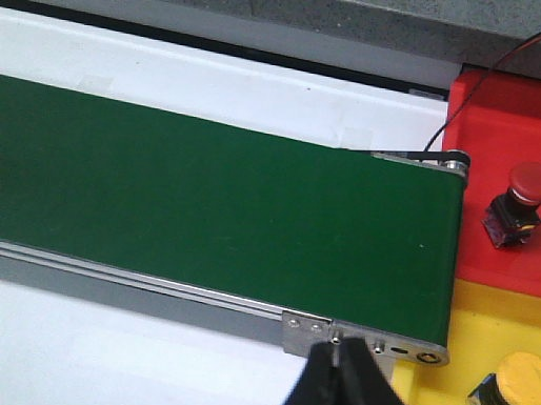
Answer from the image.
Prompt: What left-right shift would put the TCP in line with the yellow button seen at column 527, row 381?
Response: 0.115 m to the right

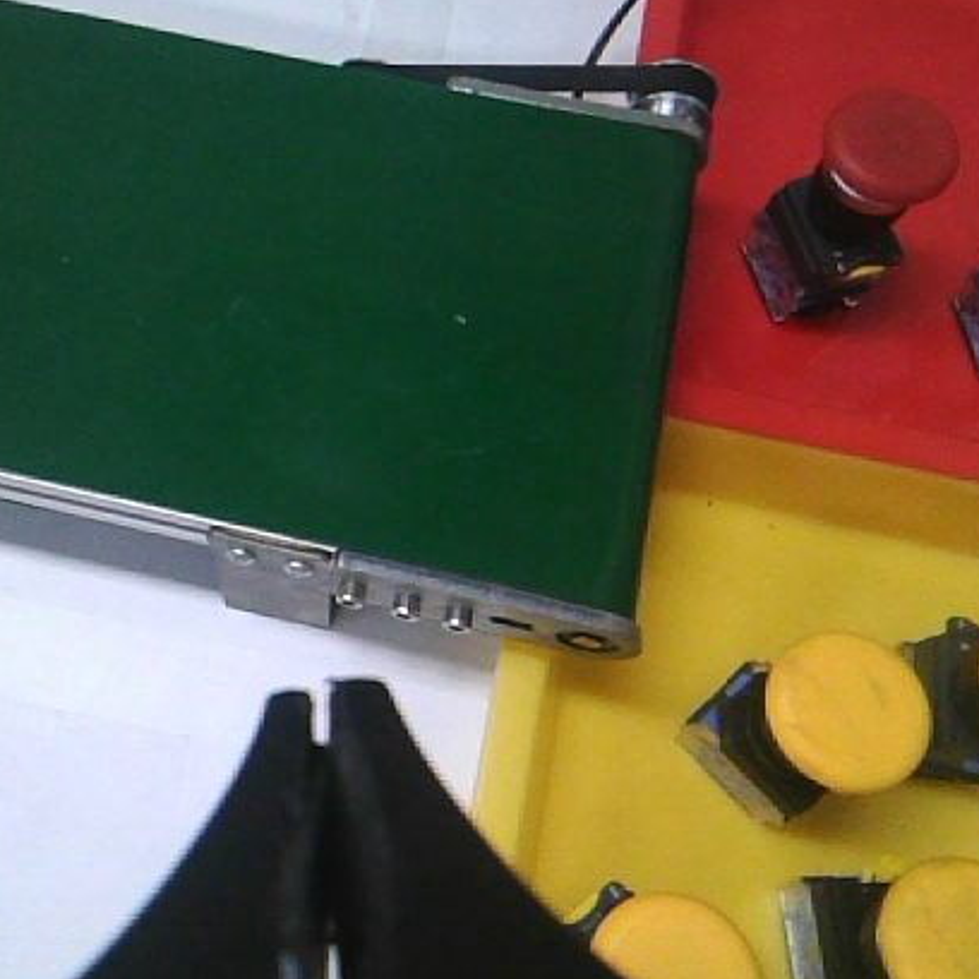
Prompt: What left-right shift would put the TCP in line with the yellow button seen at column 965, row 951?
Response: 0.139 m to the right

